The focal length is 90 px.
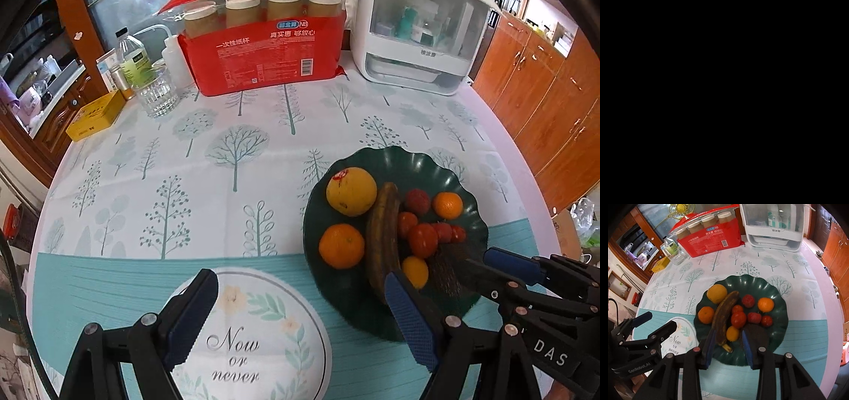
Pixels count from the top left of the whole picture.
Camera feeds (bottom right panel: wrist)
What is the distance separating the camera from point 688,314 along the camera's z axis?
0.28 metres

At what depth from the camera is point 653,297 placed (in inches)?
15.61

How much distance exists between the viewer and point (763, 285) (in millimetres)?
233

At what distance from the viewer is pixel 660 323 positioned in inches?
12.11

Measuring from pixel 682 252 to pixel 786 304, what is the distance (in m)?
0.60

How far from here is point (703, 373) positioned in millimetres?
199

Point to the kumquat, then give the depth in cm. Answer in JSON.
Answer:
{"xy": [732, 333], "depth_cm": 19.4}

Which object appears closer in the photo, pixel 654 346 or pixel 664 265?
pixel 654 346

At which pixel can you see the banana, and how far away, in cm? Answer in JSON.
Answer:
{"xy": [723, 316], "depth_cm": 21.0}

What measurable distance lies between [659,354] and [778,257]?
1.412ft

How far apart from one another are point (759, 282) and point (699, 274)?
0.795 feet

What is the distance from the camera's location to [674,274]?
0.42 m

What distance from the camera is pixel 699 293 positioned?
0.31 m

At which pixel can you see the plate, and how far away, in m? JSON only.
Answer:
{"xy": [758, 282], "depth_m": 0.240}

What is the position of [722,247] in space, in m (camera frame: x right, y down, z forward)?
(-0.032, -0.286, 0.372)

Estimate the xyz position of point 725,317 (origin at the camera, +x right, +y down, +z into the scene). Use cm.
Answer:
(-0.8, 2.3, 21.1)

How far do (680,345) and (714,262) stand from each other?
34.3 centimetres

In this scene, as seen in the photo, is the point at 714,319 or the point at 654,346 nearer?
the point at 654,346

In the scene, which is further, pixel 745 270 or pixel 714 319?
pixel 745 270

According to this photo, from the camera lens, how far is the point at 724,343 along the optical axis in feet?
0.65
